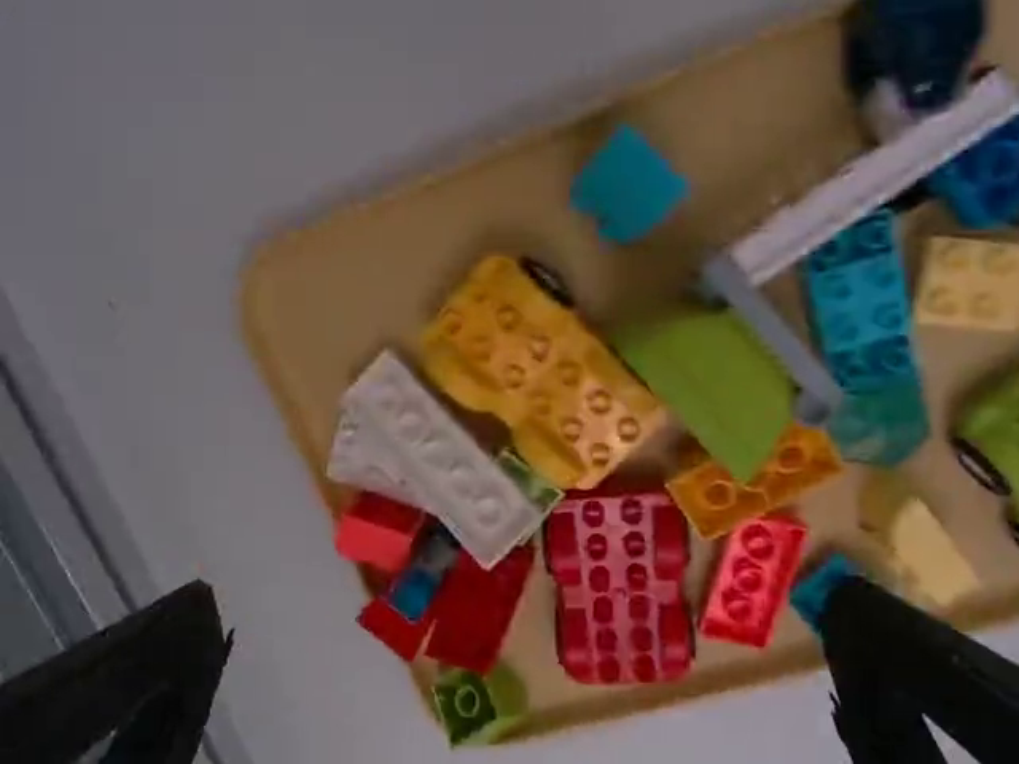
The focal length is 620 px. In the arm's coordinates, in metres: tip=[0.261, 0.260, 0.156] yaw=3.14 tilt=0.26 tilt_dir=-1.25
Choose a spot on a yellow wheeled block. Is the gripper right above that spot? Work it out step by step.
Yellow wheeled block: pixel (542, 374)
Going straight down, the gripper lands at: (558, 390)
Offset right in the image ~ -0.006 m
Offset up in the image ~ 0.006 m
Image right, in the arm's axes = (cos(yaw), sin(yaw)) = (cos(3.14), sin(3.14)) = (-1.000, 0.002)
Image up, in the arm's axes = (-sin(yaw), cos(yaw)) = (-0.002, -1.000)
Move = offset right * image right + offset up * image up = -0.006 * (-1.000, 0.002) + 0.006 * (-0.002, -1.000) = (0.006, -0.006) m
New position = tip + move = (0.261, 0.260) + (0.006, -0.006) = (0.267, 0.254) m
Length of the move = sqrt(0.006**2 + (-0.006)**2) = 0.008 m
Lined up (within 0.02 m)? 0.008 < 0.02, so yes
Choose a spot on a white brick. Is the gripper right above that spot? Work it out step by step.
White brick: pixel (443, 459)
Going straight down, the gripper lands at: (558, 390)
Offset right in the image ~ -0.047 m
Offset up in the image ~ -0.030 m
Image right, in the arm's axes = (cos(yaw), sin(yaw)) = (cos(3.14), sin(3.14)) = (-1.000, 0.002)
Image up, in the arm's axes = (-sin(yaw), cos(yaw)) = (-0.002, -1.000)
Move = offset right * image right + offset up * image up = -0.047 * (-1.000, 0.002) + (-0.030) * (-0.002, -1.000) = (0.047, 0.030) m
New position = tip + move = (0.261, 0.260) + (0.047, 0.030) = (0.308, 0.290) m
Length of the move = sqrt(0.047**2 + 0.030**2) = 0.056 m
Lined up (within 0.02 m)? 0.056 >= 0.02, so no
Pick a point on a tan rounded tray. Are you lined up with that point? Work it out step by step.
Tan rounded tray: pixel (343, 293)
Going straight down, the gripper lands at: (558, 390)
Offset right in the image ~ -0.094 m
Offset up in the image ~ 0.037 m
Image right, in the arm's axes = (cos(yaw), sin(yaw)) = (cos(3.14), sin(3.14)) = (-1.000, 0.002)
Image up, in the arm's axes = (-sin(yaw), cos(yaw)) = (-0.002, -1.000)
Move = offset right * image right + offset up * image up = -0.094 * (-1.000, 0.002) + 0.037 * (-0.002, -1.000) = (0.094, -0.037) m
New position = tip + move = (0.261, 0.260) + (0.094, -0.037) = (0.355, 0.223) m
Length of the move = sqrt(0.094**2 + (-0.037)**2) = 0.101 m
Lined up (within 0.02 m)? 0.101 >= 0.02, so no
